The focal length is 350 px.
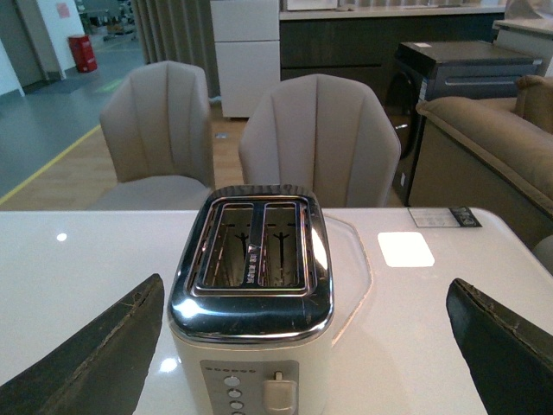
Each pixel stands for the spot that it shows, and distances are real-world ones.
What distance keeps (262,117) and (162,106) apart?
533 mm

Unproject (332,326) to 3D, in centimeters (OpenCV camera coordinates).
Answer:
(4.9, 10.2, 30.4)

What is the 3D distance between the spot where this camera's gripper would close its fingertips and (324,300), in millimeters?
211

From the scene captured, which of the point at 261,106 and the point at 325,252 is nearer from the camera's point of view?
the point at 325,252

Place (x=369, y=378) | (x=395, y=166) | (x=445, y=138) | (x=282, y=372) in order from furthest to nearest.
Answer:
(x=445, y=138), (x=395, y=166), (x=369, y=378), (x=282, y=372)

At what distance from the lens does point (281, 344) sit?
0.911ft

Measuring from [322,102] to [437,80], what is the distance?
1034 millimetres

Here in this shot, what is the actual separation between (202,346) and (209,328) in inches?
0.62

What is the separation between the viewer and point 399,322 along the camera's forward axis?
0.516m

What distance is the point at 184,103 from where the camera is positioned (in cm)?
133.9

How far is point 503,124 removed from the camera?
4.113 feet

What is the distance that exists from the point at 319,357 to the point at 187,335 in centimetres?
11.7

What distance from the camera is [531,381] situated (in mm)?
71

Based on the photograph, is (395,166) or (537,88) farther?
(537,88)

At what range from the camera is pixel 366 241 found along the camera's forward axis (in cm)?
67.8

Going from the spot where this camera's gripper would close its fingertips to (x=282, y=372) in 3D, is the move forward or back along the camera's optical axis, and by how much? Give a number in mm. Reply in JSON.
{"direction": "forward", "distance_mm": 195}

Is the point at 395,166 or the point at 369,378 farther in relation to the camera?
the point at 395,166

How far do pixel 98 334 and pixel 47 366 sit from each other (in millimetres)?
10

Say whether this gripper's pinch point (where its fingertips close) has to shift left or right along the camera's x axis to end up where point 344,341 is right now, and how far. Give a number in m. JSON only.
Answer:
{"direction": "right", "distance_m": 0.089}

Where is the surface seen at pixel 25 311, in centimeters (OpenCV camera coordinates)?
(-40.4, 16.1, 54.8)

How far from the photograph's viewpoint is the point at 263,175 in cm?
109.4

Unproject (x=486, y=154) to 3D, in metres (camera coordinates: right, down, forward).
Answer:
(0.782, -0.213, 1.269)

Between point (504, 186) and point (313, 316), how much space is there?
1.210m

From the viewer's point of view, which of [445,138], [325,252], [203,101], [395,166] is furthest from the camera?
[445,138]

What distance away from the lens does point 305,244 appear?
37.2 cm

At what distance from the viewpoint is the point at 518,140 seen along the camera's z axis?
1152 millimetres

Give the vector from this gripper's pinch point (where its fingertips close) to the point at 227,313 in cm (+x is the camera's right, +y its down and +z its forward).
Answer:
(-4.9, 6.4, 19.1)
